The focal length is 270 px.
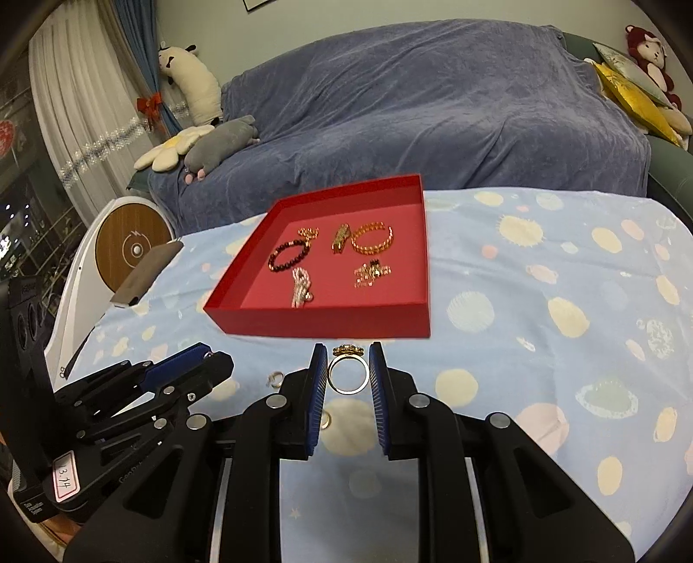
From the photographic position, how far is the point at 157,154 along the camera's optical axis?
1033mm

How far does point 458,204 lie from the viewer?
1.175 feet

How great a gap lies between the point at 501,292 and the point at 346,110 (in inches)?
43.06

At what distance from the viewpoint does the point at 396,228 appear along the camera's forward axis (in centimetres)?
35.2

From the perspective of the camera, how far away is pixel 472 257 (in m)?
0.28

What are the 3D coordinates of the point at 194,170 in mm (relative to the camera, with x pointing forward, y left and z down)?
(1065, 743, -537)

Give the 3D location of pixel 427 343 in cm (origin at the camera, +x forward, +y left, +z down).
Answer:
(22.2, -7.0, 5.4)

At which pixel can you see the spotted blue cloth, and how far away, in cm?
(541, 303), 20.6 cm

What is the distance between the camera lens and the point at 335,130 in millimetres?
909

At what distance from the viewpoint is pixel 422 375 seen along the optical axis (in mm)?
202

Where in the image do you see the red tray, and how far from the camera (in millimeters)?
[320, 323], 235 millimeters

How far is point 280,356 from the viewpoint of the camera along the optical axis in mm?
255

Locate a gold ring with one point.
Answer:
[348,376]

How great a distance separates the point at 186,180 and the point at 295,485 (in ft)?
4.48

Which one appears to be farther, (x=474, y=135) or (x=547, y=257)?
(x=474, y=135)

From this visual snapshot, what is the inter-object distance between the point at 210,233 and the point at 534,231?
0.62 meters

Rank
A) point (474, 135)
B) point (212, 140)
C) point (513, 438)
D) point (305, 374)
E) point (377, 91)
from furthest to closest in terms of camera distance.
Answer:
point (212, 140)
point (377, 91)
point (474, 135)
point (305, 374)
point (513, 438)

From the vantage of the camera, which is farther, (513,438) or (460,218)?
(460,218)

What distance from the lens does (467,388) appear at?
0.18m

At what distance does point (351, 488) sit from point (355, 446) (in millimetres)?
34
